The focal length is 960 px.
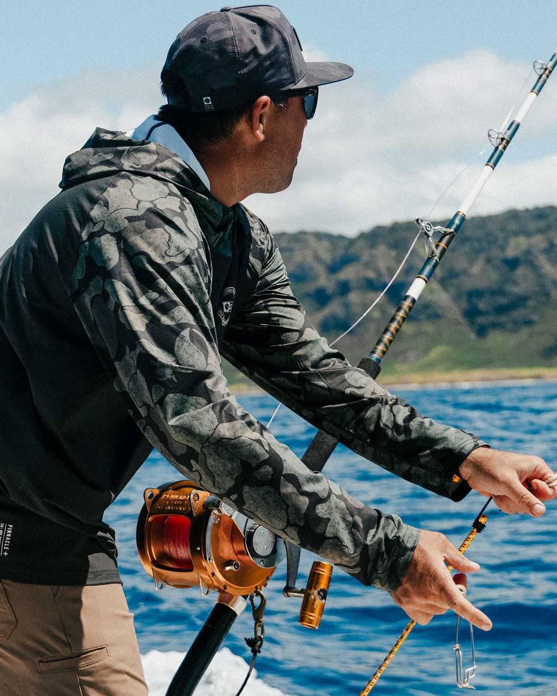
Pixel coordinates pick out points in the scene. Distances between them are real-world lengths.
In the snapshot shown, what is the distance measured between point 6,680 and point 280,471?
2.30 feet

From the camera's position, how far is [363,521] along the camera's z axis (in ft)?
5.06

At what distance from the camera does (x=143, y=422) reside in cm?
151

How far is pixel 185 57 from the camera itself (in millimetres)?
1765

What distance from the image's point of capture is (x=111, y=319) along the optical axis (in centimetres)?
148

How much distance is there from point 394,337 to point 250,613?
4.59m

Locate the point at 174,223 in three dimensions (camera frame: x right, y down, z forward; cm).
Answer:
(-17, -20, 155)

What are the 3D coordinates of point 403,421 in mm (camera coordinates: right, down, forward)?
(278, 165, 2165)

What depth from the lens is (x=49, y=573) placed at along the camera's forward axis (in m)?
1.72

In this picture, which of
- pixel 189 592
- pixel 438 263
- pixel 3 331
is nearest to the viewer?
pixel 3 331

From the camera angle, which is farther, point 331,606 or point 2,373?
point 331,606

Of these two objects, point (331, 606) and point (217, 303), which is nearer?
point (217, 303)

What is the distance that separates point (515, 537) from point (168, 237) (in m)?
8.34

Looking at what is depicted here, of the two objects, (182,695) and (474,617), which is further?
(182,695)

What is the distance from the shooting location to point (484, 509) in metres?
2.05

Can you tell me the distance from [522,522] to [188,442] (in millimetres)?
9299

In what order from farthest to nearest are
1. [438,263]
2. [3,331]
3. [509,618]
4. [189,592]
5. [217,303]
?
1. [189,592]
2. [509,618]
3. [438,263]
4. [217,303]
5. [3,331]

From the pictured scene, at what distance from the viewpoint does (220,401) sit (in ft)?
4.80

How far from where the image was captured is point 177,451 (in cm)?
147

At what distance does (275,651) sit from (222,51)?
505 cm

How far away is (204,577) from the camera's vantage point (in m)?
2.11

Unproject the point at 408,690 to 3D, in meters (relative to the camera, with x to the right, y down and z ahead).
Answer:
(0.72, 1.90, 5.36)

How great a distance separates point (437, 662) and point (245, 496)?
15.7ft
